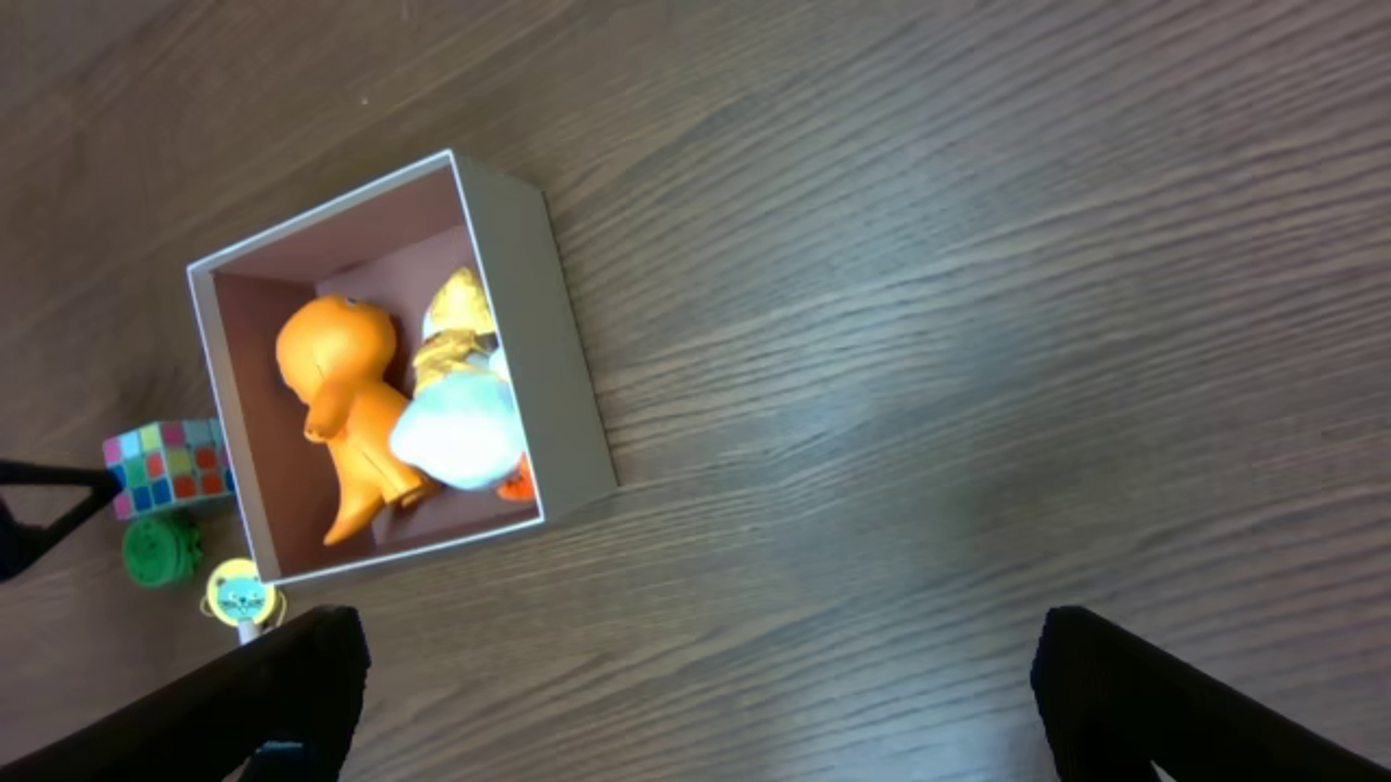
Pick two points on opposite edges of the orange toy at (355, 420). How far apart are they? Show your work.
Actual span ~ 13.2 cm
Edge pixels: (324, 298), (378, 509)
Span in pixels = sqrt((378 - 324)**2 + (509 - 298)**2) = 218 px
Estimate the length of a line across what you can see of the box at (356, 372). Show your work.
Actual span ~ 20.9 cm
Edge pixels: (218, 408), (570, 317)
Span in pixels = sqrt((570 - 218)**2 + (408 - 317)**2) = 364 px
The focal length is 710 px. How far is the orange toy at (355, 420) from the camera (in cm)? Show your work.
Distance from the camera = focal length * actual span / span in pixels = 710 * 13.2 / 218 = 43.0 cm
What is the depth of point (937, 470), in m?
0.368
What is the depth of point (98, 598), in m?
0.570
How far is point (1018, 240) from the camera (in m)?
0.352
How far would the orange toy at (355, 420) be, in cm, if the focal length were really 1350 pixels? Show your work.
Distance from the camera = focal length * actual span / span in pixels = 1350 * 13.2 / 218 = 81.7 cm
